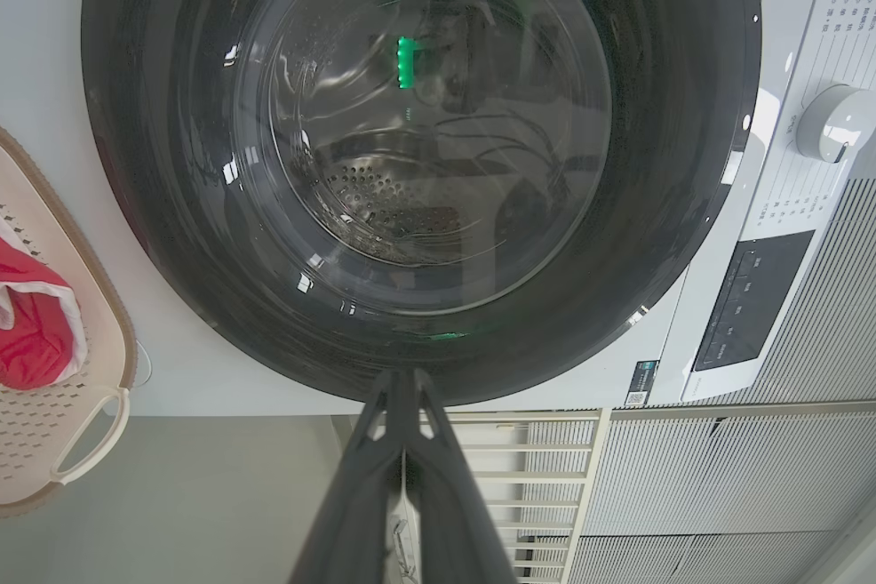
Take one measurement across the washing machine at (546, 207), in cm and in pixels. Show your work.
Real size: about 61.3 cm
Endpoints: (120, 207), (833, 207)
Size in pixels = 833 - 120 = 713 px
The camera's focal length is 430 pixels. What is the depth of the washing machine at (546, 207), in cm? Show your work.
Depth = focal length * real size / size in pixels = 430 * 61.3 / 713 = 37.0 cm
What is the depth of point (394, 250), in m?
0.422
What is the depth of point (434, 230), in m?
0.414
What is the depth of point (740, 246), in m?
0.380
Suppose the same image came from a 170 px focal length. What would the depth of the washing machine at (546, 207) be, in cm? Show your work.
Depth = focal length * real size / size in pixels = 170 * 61.3 / 713 = 14.6 cm
